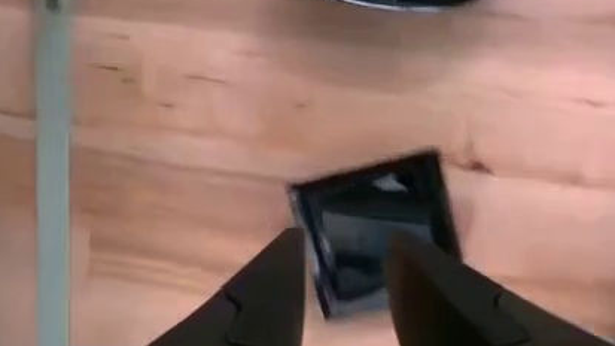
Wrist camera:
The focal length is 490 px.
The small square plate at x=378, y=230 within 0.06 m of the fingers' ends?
No
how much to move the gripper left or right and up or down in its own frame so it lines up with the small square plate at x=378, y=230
Right by 0.020 m; down by 0.043 m
